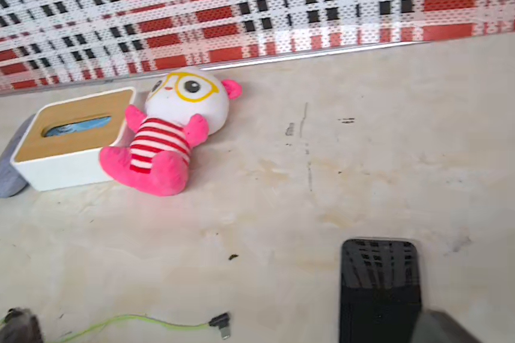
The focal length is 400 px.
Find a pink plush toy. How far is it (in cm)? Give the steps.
Location: (188, 103)
Opposite edges: (131, 186), (202, 72)
Apparent size = sqrt((202 - 131)**2 + (186 - 72)**2) = 134 px
Physical size ~ 17.0 cm
Distance from the camera = focal length * physical size / apparent size = 400 * 17.0 / 134 = 50.7 cm
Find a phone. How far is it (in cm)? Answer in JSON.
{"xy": [381, 298], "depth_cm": 36.2}
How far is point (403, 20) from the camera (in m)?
0.625
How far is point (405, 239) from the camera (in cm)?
39.9
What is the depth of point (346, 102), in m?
0.552
